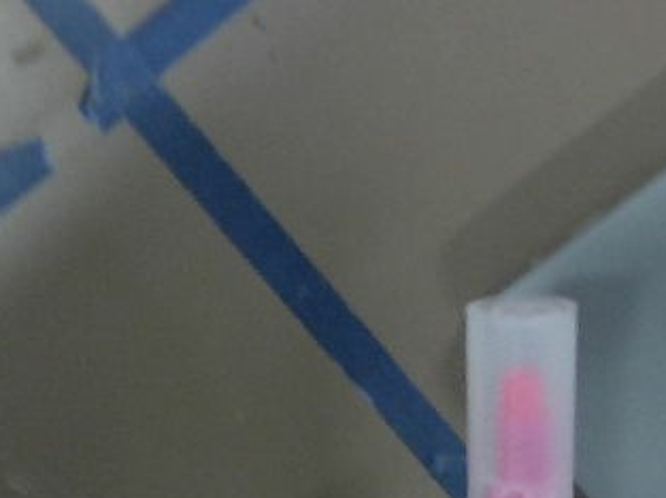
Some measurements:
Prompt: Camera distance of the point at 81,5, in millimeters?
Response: 203 millimeters

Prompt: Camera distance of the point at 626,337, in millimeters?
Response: 198 millimeters

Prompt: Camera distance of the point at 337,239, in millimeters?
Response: 206 millimeters

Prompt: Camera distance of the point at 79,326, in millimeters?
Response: 210 millimeters

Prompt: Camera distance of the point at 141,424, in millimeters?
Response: 212 millimeters

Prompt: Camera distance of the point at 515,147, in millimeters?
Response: 202 millimeters

